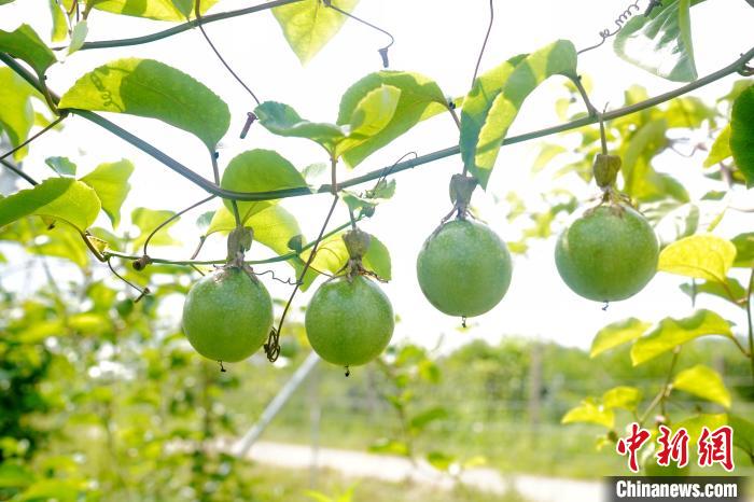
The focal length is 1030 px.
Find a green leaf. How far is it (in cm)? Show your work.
Position in the image: (152, 97)
Opposite edges: (79, 80), (229, 116)
Size in pixels = √((229 - 79)² + (116 - 80)²) = 154 px
Physical size ≈ 9.9 cm
Depth = focal length · physical size / size in pixels = 1030 · 9.9 / 154 = 66.2 cm
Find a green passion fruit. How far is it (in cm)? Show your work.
Position in the image: (608, 253)
Opposite edges: (558, 272), (655, 235)
Size in pixels = √((655 - 558)² + (272 - 235)²) = 104 px
Physical size ≈ 6.2 cm
Depth = focal length · physical size / size in pixels = 1030 · 6.2 / 104 = 61.4 cm
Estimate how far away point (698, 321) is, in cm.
86.0
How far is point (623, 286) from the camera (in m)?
0.62
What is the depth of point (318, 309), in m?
0.66
